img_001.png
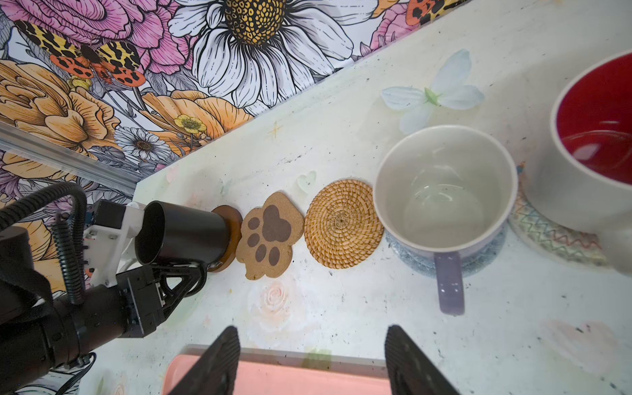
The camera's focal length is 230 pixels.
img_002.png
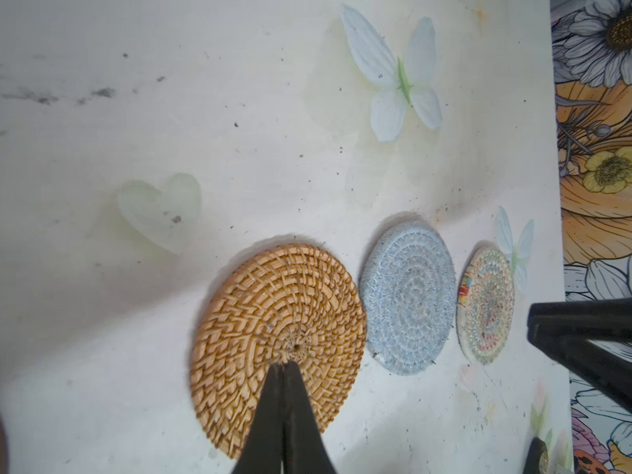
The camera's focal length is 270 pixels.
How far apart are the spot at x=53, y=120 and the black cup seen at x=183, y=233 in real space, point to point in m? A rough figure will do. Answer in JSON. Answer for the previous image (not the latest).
{"value_m": 0.48}
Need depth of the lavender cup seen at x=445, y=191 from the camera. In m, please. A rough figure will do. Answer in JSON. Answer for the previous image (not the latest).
{"value_m": 0.23}
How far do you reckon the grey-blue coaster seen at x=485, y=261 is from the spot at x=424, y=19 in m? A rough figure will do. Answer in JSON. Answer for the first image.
{"value_m": 0.34}
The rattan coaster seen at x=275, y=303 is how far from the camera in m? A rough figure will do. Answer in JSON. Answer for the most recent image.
{"value_m": 0.14}
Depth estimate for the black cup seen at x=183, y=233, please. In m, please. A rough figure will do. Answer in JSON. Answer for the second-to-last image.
{"value_m": 0.30}
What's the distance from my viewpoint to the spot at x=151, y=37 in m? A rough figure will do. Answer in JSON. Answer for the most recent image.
{"value_m": 0.10}
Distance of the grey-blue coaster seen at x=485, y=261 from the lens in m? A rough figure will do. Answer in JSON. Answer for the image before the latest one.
{"value_m": 0.20}
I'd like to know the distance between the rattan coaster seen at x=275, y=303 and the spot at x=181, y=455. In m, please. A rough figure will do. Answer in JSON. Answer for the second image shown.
{"value_m": 0.07}
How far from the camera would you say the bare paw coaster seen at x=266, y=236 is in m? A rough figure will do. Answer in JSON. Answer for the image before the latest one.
{"value_m": 0.33}
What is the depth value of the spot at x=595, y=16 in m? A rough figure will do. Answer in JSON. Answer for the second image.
{"value_m": 0.41}
